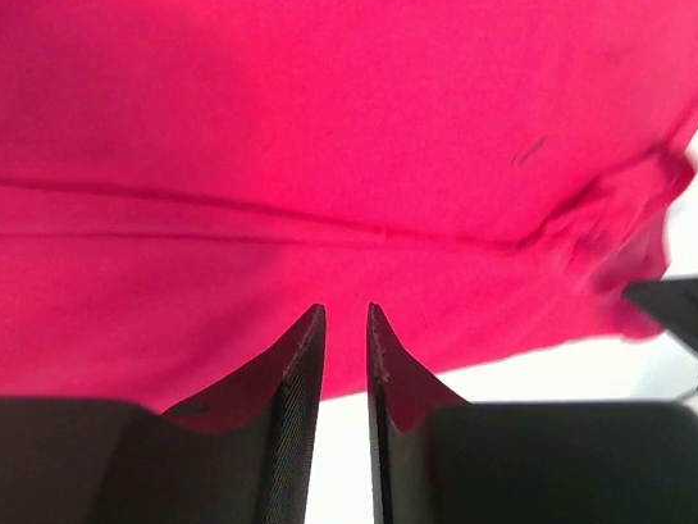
From where this photo was taken, how far away is pixel (145, 393) in centimetres?
21.0 cm

I'd like the distance from the camera to pixel (229, 201). Answer in centimetres.
20.5 cm

closer one? pixel (282, 209) / pixel (174, 39)
Pixel (174, 39)

Pixel (442, 310) or pixel (411, 367), farther from camera?
Pixel (442, 310)

